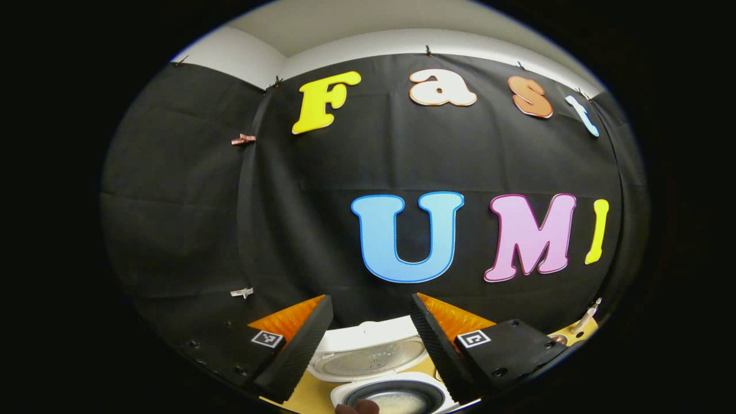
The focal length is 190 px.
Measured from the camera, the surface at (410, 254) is 20 inches away.
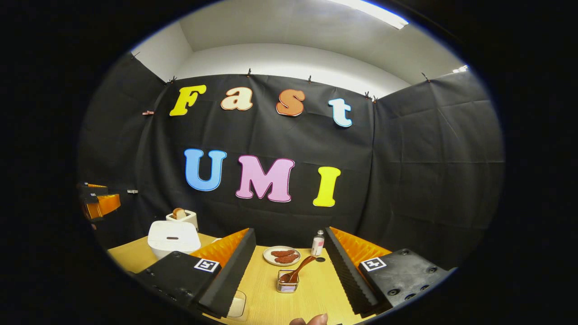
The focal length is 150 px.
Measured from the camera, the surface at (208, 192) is 33 inches away.
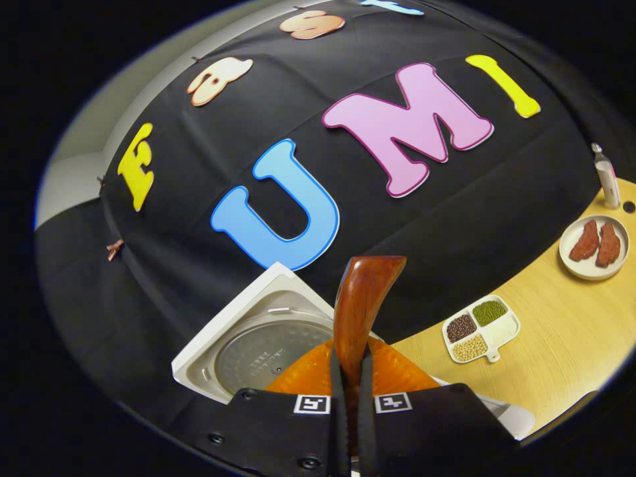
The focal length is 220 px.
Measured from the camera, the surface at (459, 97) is 13 inches away.
